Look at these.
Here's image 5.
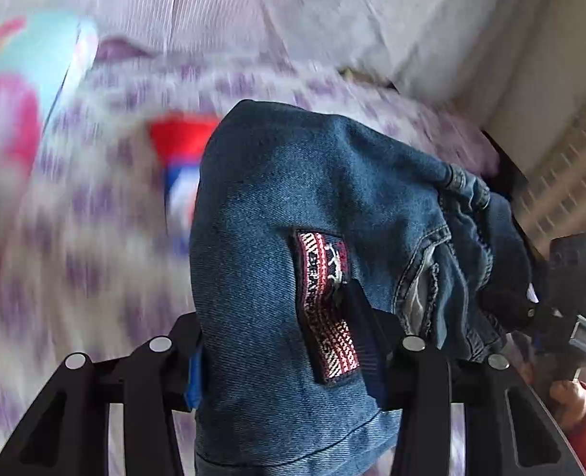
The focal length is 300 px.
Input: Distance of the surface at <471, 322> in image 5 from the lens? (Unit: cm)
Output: About 16.6 centimeters from the camera.
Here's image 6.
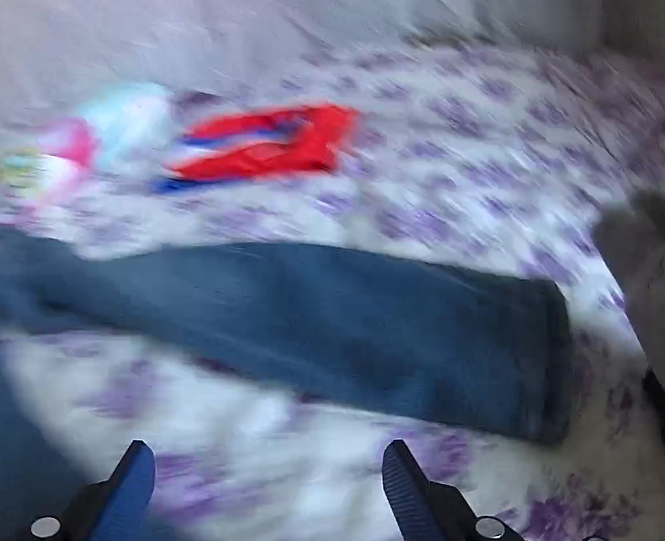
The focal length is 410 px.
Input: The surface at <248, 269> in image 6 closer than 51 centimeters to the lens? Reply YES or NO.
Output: YES.
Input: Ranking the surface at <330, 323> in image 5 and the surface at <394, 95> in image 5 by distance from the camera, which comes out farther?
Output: It's the surface at <394, 95> in image 5.
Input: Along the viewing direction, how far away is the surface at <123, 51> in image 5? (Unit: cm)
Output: Around 38.8 centimeters.
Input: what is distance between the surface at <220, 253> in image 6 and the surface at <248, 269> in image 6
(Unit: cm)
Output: About 2.4 centimeters apart.
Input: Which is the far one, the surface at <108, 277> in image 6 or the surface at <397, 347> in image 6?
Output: I'd go with the surface at <108, 277> in image 6.
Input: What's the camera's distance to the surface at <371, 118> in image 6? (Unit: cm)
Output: Somewhere near 52.8 centimeters.
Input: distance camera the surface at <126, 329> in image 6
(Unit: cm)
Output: It's roughly 22.0 centimeters from the lens.
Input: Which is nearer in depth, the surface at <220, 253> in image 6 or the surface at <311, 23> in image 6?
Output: Pretty sure it's the surface at <220, 253> in image 6.
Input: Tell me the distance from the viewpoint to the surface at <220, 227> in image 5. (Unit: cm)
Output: The surface at <220, 227> in image 5 sits about 10.0 centimeters away.
